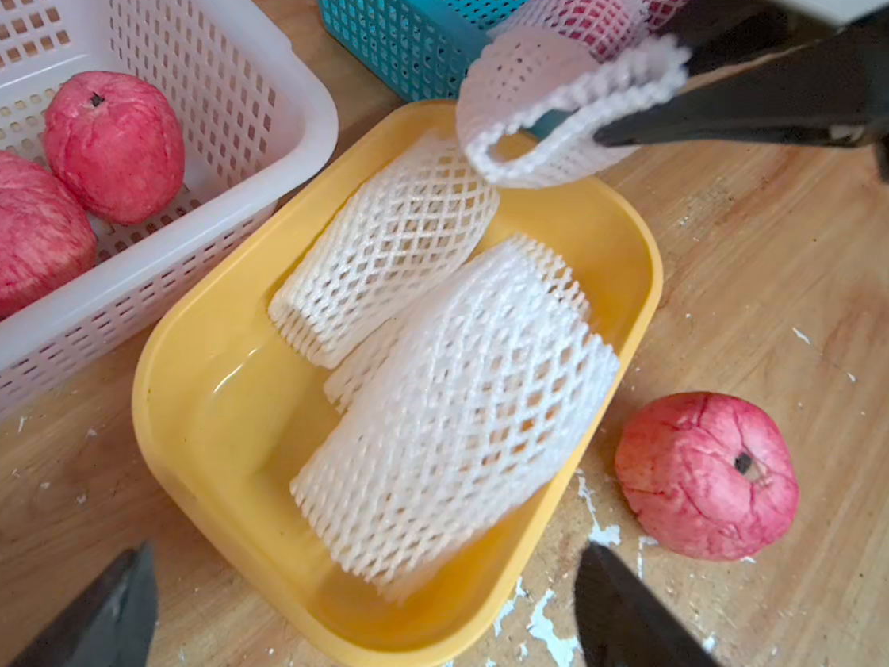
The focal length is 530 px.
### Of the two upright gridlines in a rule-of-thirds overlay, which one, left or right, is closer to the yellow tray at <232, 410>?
Left.

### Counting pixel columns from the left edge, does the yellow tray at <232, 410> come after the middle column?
No.

